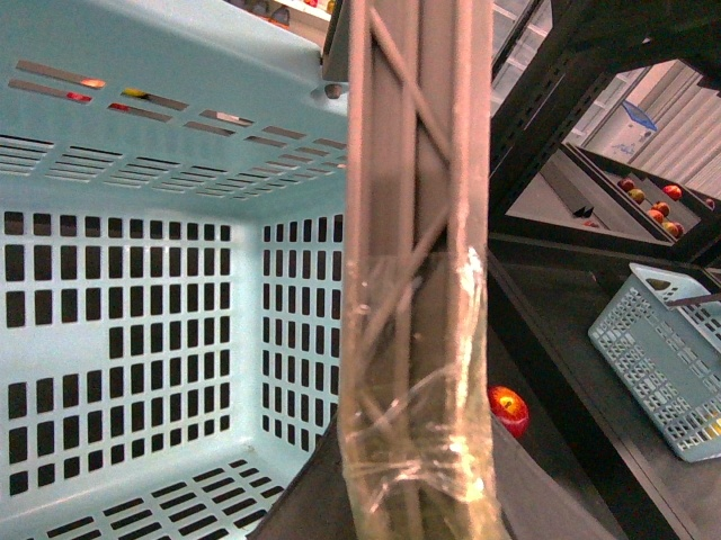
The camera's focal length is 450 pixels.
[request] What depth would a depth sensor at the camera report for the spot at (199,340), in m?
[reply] around 0.345 metres
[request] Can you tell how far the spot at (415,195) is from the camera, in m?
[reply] around 0.073 metres
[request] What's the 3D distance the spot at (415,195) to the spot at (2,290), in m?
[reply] around 0.288 metres
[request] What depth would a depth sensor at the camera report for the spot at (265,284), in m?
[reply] around 0.357 metres
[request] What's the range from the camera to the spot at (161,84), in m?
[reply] around 0.152 metres
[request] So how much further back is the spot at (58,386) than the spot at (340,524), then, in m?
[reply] around 0.213 metres
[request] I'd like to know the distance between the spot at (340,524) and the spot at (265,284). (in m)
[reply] around 0.300 metres
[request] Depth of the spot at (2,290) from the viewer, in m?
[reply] around 0.260 metres
